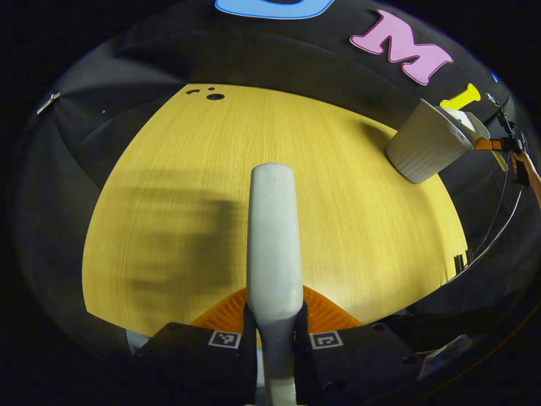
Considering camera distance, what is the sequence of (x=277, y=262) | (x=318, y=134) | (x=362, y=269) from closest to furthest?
(x=277, y=262), (x=362, y=269), (x=318, y=134)

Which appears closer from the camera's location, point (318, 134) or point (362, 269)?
point (362, 269)

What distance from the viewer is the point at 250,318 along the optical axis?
86 millimetres

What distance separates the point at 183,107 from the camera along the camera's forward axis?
1.291 feet

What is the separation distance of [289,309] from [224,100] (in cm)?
56.8

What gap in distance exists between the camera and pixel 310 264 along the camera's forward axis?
261mm

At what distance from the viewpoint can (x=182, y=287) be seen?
0.200m

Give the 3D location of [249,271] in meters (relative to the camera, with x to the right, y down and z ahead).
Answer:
(-0.014, 0.050, 0.108)

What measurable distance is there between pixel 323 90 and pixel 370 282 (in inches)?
26.89

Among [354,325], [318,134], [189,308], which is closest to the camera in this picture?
[354,325]

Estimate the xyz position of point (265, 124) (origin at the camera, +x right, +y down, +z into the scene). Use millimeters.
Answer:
(-14, -224, 413)

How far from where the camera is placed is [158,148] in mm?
305

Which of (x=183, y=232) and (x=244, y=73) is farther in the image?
(x=244, y=73)

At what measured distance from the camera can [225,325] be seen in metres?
0.076

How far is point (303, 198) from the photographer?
323 mm

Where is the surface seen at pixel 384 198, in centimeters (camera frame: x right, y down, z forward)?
(28.1, -1.5, 38.1)

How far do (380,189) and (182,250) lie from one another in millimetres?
449

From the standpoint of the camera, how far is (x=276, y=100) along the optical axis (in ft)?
1.644

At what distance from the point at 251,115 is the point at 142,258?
0.435m

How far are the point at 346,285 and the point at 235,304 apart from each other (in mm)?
227

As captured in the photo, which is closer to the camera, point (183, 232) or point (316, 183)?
point (183, 232)

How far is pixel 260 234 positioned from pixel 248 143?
0.301 metres

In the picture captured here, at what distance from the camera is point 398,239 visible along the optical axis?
327 millimetres
